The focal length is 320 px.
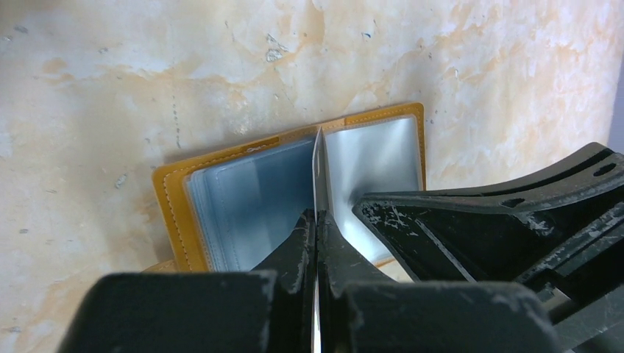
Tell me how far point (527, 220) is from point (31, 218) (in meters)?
0.193

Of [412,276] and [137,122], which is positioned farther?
[412,276]

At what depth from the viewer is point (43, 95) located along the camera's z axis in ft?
0.358

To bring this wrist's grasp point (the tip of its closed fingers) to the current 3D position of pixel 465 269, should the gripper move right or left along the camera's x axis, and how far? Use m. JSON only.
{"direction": "right", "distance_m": 0.071}

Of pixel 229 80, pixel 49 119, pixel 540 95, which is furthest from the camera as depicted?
pixel 540 95

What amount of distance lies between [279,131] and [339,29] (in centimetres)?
6.3

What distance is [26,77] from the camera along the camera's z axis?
0.348 feet

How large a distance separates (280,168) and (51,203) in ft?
0.300

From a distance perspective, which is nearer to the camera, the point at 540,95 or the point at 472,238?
the point at 472,238

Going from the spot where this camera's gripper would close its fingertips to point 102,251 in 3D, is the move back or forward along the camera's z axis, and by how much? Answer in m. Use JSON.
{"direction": "back", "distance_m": 0.021}

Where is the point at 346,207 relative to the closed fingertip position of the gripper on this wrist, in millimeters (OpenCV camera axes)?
(17, -1, 38)

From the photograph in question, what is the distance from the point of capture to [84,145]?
0.118m

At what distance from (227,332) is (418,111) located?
0.200 metres

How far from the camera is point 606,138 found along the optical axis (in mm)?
401

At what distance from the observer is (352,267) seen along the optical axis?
84mm

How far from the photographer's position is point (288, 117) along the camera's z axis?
16.1cm

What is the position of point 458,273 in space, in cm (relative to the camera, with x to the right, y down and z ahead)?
(6.9, 4.8, 15.5)

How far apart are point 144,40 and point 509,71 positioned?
10.31 inches

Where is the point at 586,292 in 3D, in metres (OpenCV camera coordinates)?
(0.104, 0.045, 0.121)

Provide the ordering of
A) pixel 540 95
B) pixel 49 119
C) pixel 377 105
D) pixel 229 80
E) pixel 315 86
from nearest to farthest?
pixel 49 119 → pixel 229 80 → pixel 315 86 → pixel 377 105 → pixel 540 95

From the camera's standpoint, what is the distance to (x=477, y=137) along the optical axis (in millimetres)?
250

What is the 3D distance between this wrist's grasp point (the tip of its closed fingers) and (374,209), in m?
0.041

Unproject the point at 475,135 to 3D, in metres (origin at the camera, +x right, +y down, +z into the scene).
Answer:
(0.125, -0.032, 0.249)

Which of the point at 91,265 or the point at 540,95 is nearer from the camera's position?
the point at 91,265

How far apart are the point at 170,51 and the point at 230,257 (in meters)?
0.095

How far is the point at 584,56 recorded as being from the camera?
0.321 metres

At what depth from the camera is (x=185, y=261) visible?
143 mm
